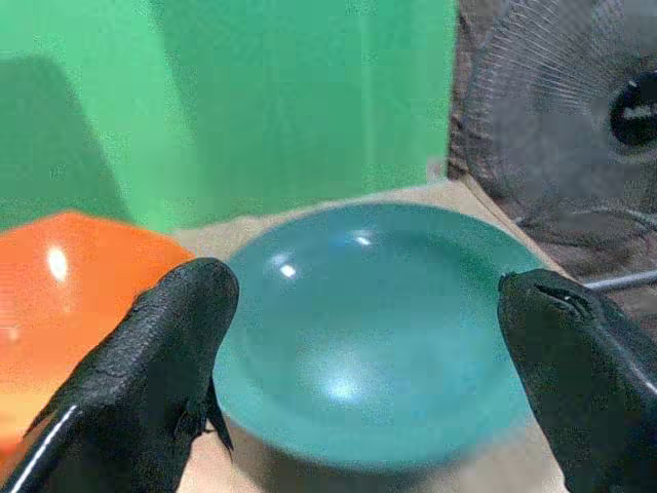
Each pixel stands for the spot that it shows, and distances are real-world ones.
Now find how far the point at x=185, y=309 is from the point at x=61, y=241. Around 12.2 inches
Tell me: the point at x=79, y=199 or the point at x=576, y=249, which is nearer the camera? The point at x=79, y=199
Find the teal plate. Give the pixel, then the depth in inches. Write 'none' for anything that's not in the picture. x=375, y=330, 10.8 inches
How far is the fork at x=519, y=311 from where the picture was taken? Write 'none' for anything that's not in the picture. none
